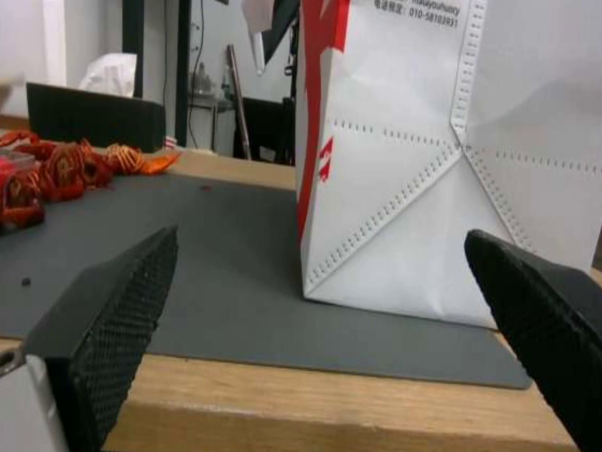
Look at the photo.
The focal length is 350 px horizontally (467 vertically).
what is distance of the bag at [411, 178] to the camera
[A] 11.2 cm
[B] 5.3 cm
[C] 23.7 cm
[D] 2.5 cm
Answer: [C] 23.7 cm
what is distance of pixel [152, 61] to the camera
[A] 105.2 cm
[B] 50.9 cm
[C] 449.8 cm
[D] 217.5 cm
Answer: [A] 105.2 cm
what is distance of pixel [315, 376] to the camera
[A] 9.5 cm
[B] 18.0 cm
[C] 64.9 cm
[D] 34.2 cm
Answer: [B] 18.0 cm
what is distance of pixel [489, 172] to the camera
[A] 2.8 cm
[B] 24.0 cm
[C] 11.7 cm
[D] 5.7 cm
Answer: [B] 24.0 cm
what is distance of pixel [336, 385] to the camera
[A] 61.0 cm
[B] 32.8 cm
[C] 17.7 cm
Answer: [C] 17.7 cm
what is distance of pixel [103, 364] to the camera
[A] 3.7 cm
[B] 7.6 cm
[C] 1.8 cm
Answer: [B] 7.6 cm
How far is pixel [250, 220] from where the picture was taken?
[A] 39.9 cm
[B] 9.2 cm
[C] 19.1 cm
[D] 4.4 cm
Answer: [A] 39.9 cm
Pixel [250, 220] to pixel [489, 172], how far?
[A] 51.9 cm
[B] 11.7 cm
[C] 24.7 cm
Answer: [C] 24.7 cm
